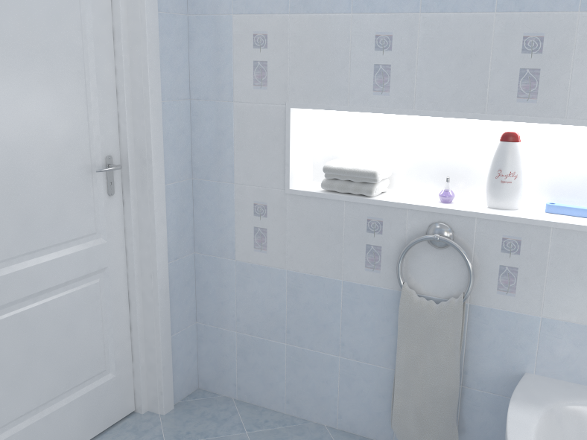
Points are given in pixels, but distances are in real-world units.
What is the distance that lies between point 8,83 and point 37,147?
232mm

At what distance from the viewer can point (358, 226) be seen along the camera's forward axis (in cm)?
252

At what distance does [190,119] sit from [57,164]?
63 cm

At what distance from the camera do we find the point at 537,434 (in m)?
1.96

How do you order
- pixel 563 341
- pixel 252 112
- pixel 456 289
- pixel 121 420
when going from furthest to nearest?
pixel 121 420, pixel 252 112, pixel 456 289, pixel 563 341

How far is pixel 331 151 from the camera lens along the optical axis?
272cm

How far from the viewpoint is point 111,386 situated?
274 centimetres

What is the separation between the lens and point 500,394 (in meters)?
2.38

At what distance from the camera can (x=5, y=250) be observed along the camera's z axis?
7.26ft

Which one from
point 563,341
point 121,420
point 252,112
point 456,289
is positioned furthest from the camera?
point 121,420

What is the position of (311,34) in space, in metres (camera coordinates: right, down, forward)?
(0.07, -0.68, 2.46)

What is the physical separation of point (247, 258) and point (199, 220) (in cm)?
28

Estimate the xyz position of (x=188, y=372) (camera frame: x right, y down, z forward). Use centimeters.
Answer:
(-48, 70, 302)

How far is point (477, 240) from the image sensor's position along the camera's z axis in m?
2.31

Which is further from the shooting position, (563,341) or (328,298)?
(328,298)

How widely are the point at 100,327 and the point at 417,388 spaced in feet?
4.16

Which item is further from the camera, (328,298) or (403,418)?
(328,298)

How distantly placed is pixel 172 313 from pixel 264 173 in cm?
74

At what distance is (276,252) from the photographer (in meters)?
2.73

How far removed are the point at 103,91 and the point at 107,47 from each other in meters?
0.16

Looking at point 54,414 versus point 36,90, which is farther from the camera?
point 54,414

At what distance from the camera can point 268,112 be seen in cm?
261

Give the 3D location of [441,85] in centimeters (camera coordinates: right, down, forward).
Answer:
(51, -46, 226)
